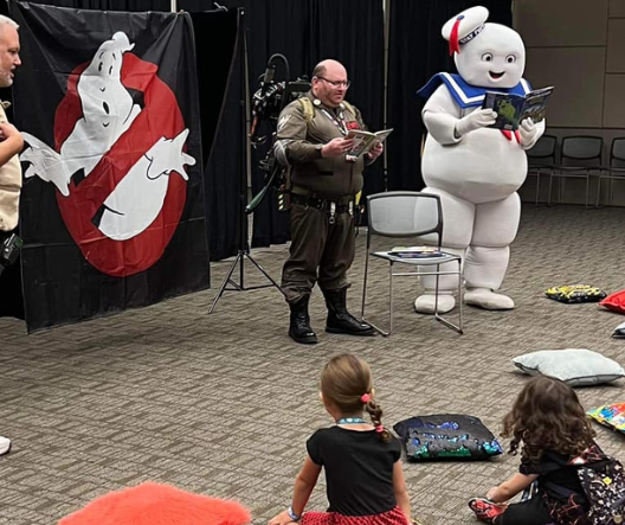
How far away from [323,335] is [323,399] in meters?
3.13

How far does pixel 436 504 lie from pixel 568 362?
172cm

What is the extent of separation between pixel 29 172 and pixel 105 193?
470mm

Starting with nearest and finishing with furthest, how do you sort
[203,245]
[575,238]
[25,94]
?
[25,94] → [203,245] → [575,238]

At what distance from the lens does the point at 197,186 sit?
590 centimetres

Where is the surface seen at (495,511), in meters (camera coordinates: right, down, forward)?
(0.58, 0.78, 3.36)

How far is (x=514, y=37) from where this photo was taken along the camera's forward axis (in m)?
6.63

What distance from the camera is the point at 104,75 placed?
530 centimetres

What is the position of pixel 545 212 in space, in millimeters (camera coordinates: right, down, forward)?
(2675, -570, 12391)

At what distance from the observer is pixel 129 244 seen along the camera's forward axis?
5485mm

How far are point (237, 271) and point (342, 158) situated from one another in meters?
2.55

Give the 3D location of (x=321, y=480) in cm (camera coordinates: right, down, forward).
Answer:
(3, 77, 378)

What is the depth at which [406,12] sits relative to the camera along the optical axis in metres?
11.1

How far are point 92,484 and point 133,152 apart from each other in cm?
220

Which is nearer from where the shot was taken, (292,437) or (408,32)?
(292,437)

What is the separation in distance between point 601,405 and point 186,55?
282cm

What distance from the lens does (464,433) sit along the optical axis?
13.3 feet

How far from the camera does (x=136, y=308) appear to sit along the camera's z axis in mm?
5947

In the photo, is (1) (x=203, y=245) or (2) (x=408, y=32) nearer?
(1) (x=203, y=245)

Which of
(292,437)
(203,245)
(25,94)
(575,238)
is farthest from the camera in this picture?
(575,238)

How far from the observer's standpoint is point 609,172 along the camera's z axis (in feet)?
42.3

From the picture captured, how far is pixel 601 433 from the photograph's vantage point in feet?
14.2

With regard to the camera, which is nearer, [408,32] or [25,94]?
[25,94]
